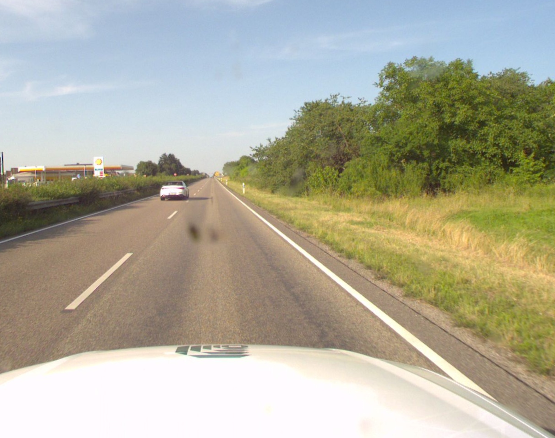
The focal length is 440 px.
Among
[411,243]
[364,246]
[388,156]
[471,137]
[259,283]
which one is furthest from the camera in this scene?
[471,137]

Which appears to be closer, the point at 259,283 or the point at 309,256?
the point at 259,283

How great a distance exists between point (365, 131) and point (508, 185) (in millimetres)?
13660

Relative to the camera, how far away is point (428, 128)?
1244 inches

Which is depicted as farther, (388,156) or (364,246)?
(388,156)

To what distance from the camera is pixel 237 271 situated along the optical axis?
7382 millimetres

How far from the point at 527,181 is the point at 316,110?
26.8 meters

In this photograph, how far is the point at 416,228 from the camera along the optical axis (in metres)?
16.0

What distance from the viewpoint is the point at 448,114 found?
32.9 m

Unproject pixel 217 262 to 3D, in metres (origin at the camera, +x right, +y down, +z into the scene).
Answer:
(-1.14, 0.78, 8.04)

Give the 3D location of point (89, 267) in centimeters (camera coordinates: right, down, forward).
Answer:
(-331, 85, 743)

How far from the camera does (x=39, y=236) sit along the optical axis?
11469 millimetres

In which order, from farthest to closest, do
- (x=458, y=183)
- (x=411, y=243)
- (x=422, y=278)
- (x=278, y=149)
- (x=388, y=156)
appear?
(x=278, y=149), (x=388, y=156), (x=458, y=183), (x=411, y=243), (x=422, y=278)

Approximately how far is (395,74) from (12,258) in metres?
32.2

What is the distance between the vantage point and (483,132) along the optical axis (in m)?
33.0

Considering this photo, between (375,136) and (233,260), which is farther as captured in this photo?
(375,136)

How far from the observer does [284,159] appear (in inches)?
1714

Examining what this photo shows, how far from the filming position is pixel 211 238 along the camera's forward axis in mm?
11225

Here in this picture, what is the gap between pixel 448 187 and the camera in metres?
31.4

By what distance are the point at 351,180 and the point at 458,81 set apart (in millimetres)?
12454

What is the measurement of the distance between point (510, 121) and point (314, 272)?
31.5m

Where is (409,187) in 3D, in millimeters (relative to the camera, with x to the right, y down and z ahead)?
(7195, -1878, 26745)

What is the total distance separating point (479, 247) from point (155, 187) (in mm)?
39543
